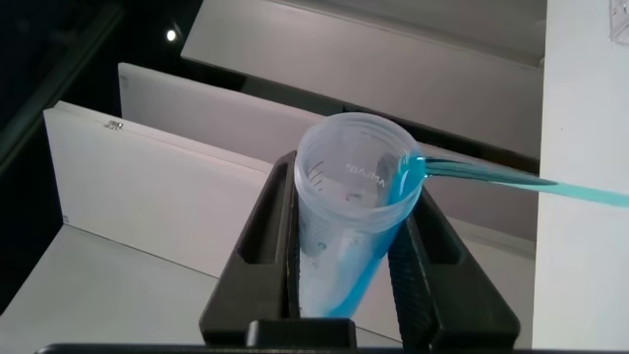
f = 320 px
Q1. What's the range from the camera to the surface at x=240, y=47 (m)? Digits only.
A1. 1.489

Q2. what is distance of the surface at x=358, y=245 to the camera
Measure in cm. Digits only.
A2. 9.5

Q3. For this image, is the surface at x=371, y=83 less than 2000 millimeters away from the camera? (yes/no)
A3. Yes.

